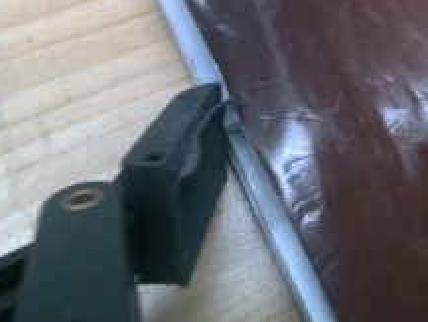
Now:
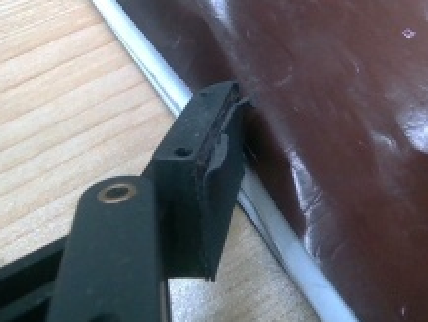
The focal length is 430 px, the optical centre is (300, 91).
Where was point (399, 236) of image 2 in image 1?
moved
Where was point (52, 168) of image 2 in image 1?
hidden
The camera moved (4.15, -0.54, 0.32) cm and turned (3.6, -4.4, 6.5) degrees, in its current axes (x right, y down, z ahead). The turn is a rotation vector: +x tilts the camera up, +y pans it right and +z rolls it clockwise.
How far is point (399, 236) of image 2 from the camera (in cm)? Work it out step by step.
Same point in image 1: it moved, so can't triangulate
Estimated depth: about 9.1 cm
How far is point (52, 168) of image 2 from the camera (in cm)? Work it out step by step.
Same point in image 1: hidden, so can't triangulate
Estimated depth: about 11.6 cm
